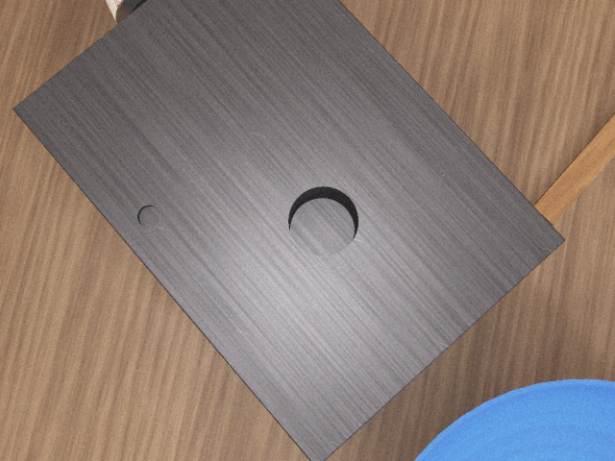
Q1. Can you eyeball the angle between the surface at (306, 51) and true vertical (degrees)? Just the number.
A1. 90

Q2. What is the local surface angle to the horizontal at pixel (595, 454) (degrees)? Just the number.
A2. 35

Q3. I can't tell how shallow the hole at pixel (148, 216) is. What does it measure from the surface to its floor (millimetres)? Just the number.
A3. 3

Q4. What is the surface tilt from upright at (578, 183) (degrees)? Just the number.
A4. 90

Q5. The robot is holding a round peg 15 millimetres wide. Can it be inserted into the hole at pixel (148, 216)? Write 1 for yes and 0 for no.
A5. 0

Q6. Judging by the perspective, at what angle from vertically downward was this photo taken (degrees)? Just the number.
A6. 8

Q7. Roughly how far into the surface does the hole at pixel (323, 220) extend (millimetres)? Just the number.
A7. 26

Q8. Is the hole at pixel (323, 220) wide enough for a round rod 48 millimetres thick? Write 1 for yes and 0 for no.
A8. 0

